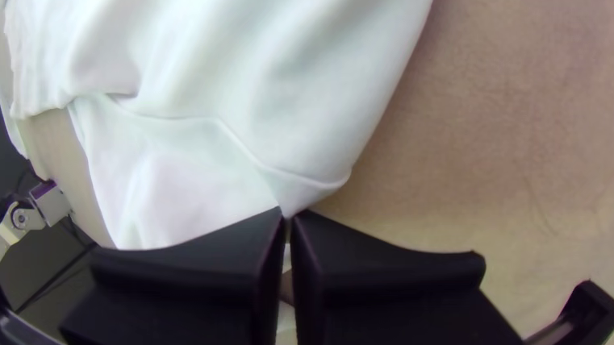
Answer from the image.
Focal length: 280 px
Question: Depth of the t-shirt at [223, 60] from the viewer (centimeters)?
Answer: 8.6 centimeters

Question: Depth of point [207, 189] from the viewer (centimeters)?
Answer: 12.0 centimeters

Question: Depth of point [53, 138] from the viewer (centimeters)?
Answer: 23.3 centimeters

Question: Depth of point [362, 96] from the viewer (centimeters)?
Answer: 7.6 centimeters

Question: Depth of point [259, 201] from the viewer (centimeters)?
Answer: 11.3 centimeters

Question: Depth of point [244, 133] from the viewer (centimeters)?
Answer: 9.7 centimeters

